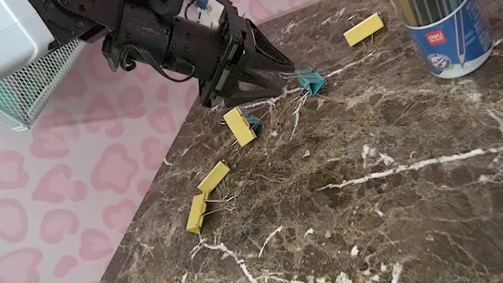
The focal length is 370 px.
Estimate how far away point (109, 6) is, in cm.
33.7
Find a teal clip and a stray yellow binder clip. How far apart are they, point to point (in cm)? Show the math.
Teal clip: pixel (309, 77), depth ≈ 52.1 cm
Stray yellow binder clip: pixel (197, 209), depth ≈ 52.2 cm
Offset in the image plane ≈ 23.2 cm
Depth offset = 52.2 − 52.1 = 0.1 cm
Straight-line distance = √(offset in the image plane² + depth offset²) = √(23.2² + 0.1²) = 23.2 cm
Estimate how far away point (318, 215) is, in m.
0.403
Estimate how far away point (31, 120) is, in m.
0.524
